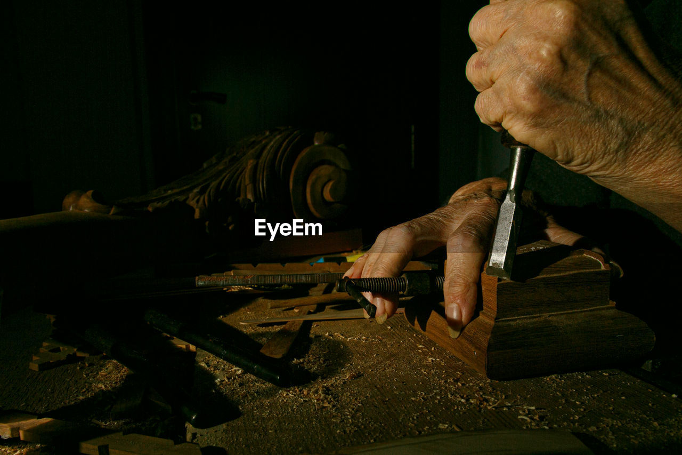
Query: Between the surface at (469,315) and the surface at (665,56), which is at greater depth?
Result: the surface at (469,315)
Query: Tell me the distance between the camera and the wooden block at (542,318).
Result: 458 mm
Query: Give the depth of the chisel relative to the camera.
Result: 440 mm
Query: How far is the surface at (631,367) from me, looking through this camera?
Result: 492 mm
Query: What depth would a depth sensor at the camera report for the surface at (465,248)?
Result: 474 mm
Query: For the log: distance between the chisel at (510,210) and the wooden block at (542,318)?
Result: 107 mm
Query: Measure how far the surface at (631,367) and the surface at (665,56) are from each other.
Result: 298 mm
